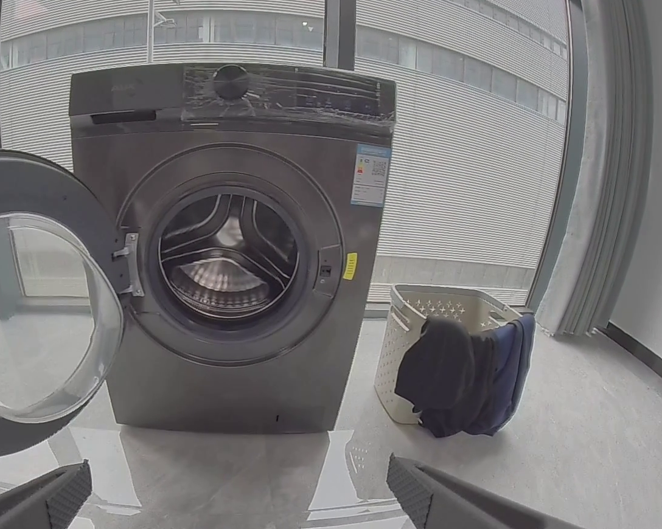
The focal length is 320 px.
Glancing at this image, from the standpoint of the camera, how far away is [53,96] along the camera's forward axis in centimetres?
89.5

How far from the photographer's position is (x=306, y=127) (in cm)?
54.0

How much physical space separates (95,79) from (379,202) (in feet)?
1.835

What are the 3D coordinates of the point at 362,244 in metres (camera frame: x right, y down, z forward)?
(0.063, -0.039, 0.640)

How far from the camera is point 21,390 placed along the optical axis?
271 millimetres

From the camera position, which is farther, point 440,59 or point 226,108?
point 440,59

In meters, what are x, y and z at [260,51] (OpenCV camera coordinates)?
(-0.222, -0.838, 1.107)

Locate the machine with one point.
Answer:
(233, 244)

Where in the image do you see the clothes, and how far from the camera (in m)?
(463, 377), 0.764 m

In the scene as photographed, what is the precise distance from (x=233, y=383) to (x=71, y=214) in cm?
49.7

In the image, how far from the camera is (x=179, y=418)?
2.175ft

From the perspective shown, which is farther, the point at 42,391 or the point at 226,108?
the point at 226,108

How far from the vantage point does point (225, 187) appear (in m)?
0.538

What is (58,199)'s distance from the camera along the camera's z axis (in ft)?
1.095

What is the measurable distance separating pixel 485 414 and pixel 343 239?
682 millimetres

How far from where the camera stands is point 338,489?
641mm

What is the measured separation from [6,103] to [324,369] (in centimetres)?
164.3

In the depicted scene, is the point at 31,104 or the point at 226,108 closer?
the point at 226,108

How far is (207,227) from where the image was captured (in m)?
0.621
